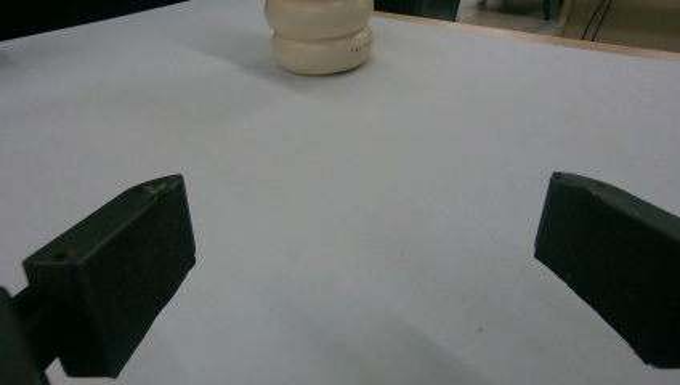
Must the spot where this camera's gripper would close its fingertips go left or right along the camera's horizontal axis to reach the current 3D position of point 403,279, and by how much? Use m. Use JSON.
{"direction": "right", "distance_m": 0.019}

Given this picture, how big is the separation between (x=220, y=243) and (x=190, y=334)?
0.158 feet

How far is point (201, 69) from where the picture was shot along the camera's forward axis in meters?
0.361

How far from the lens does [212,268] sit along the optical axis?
0.530 ft

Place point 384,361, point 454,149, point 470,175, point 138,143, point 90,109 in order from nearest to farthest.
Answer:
point 384,361 < point 470,175 < point 454,149 < point 138,143 < point 90,109

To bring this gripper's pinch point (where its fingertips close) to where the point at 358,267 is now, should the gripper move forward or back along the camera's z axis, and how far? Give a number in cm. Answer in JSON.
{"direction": "forward", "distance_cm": 4.5}

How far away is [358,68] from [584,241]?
29.9 cm

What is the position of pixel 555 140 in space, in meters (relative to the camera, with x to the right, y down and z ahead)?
(0.140, -0.034, 0.225)

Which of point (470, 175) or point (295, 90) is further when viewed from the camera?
point (295, 90)

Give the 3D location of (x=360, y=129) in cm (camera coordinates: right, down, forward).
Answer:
(1.5, -4.5, 25.1)

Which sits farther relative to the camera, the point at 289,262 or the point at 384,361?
the point at 289,262

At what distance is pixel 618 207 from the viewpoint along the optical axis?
0.069 metres

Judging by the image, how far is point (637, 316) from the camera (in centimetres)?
6.6

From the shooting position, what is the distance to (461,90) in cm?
29.0

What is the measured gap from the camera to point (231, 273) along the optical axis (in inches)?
6.25

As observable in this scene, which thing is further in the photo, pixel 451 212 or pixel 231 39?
pixel 231 39

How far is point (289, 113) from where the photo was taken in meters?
0.276

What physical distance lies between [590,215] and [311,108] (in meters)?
0.232

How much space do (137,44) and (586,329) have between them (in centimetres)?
53.2

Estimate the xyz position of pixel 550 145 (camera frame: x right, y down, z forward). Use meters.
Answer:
(0.135, -0.030, 0.221)

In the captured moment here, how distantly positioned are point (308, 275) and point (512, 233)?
0.098 meters

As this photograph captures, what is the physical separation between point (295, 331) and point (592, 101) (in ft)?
0.892

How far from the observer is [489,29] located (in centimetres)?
42.6

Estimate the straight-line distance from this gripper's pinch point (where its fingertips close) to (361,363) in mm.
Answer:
56

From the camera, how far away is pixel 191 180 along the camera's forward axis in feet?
0.707

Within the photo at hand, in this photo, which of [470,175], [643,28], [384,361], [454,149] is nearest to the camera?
[384,361]

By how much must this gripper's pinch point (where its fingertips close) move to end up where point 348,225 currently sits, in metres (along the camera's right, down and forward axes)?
(-0.004, 0.010, 0.065)
